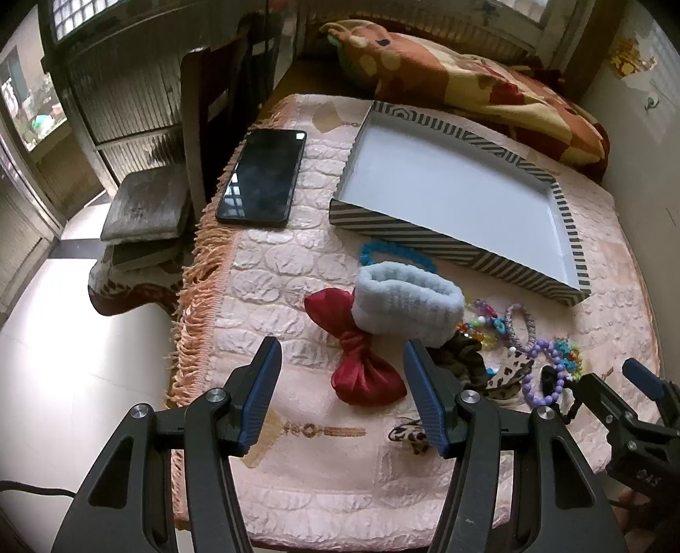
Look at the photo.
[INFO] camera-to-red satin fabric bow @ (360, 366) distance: 18.9 cm
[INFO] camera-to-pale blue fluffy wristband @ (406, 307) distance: 18.0 cm
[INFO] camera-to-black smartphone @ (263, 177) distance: 27.1 cm
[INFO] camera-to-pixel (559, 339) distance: 22.6 cm
